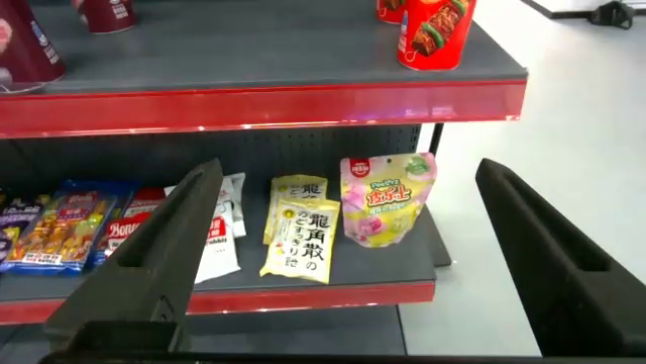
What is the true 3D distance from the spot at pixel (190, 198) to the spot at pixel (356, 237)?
My estimate is 59.7 centimeters.
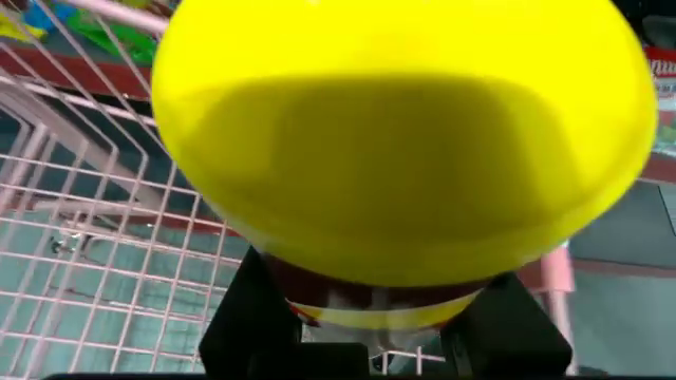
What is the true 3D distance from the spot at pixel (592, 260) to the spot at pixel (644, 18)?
My estimate is 58.7 centimeters.
